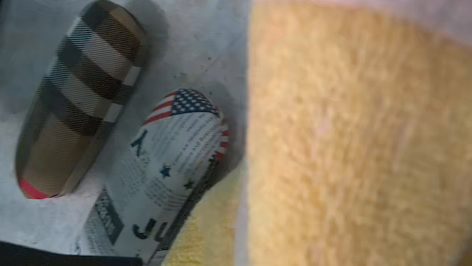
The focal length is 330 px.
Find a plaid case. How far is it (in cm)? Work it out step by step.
Location: (85, 90)
Opposite edges: (30, 198), (125, 10)
Span in the image = sqrt((125 - 30)^2 + (198 - 10)^2) = 211 px
Real span ≈ 15.9 cm
Depth = focal length * real span / span in the image = 330 * 15.9 / 211 = 24.9 cm
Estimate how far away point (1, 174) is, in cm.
34.0
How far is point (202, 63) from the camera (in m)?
0.248
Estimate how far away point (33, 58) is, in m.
0.335
